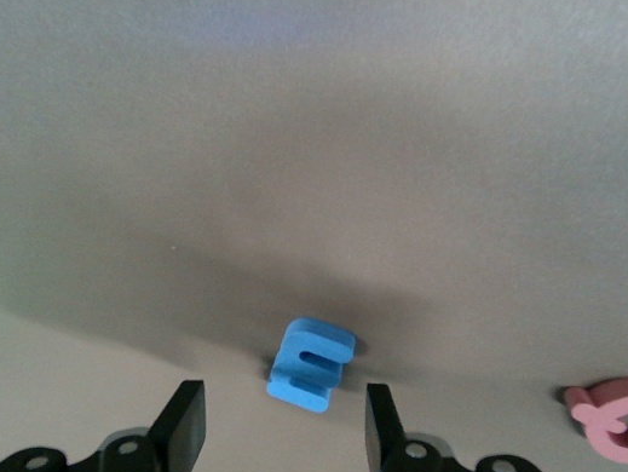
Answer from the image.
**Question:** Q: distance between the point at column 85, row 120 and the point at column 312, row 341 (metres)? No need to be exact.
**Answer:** 0.10

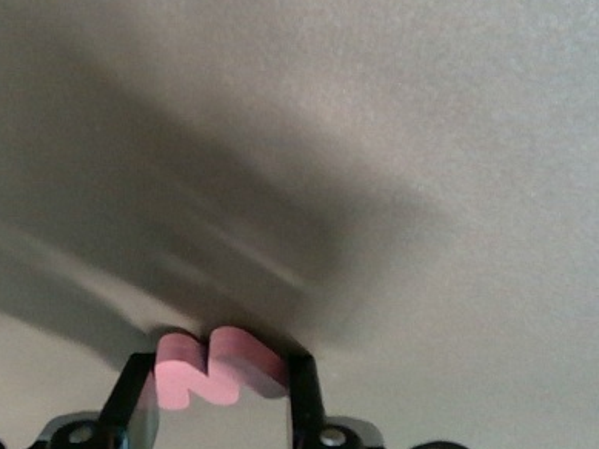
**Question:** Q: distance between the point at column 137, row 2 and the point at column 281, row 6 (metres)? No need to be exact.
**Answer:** 0.02

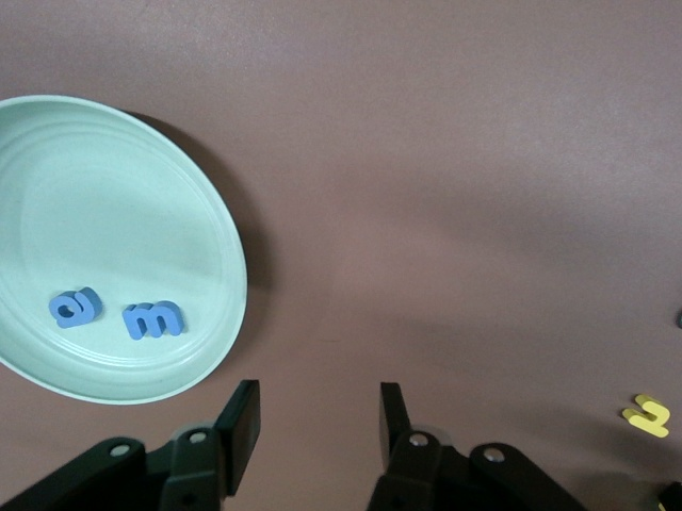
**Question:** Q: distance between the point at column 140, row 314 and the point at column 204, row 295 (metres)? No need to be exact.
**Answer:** 0.04

